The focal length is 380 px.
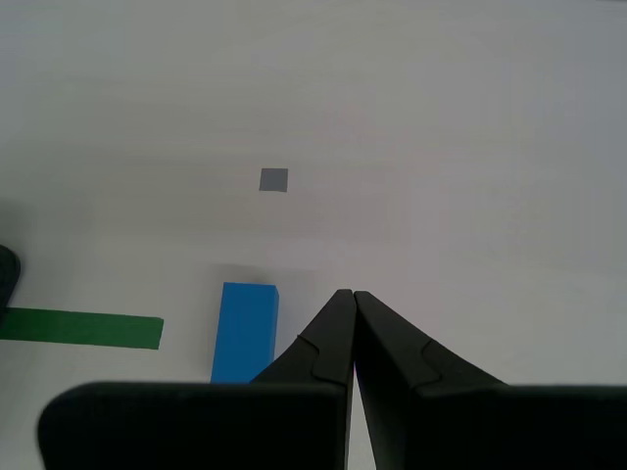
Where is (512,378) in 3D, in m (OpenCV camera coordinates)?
(0.157, 0.114, 0.304)

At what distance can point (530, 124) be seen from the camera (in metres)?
0.382

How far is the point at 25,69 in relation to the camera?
0.391 metres

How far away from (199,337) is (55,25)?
1.244 ft

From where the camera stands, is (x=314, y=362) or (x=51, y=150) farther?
(x=51, y=150)

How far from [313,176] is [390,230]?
0.088m

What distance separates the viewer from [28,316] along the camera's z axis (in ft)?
1.029

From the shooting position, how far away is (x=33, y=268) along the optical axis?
0.326 meters

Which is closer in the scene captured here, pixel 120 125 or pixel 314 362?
pixel 314 362

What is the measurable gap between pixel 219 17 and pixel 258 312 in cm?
33.8

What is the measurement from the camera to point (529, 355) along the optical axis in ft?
1.016

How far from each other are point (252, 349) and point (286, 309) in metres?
0.057

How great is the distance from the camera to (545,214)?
0.351 metres

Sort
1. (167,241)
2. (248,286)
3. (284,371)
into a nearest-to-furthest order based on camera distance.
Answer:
(284,371)
(248,286)
(167,241)

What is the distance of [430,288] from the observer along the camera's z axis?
327 millimetres

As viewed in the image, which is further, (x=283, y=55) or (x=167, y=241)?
(x=283, y=55)

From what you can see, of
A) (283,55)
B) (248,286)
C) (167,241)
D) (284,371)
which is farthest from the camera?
(283,55)

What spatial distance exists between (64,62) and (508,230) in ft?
1.574

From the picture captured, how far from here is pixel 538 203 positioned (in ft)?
1.163

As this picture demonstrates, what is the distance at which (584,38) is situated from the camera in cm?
41.9

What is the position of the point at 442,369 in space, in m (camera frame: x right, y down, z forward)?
(0.020, 0.022, 0.062)

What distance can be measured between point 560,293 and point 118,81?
18.62 inches

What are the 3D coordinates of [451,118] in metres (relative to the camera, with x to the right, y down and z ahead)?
(0.134, -0.120, 0.382)
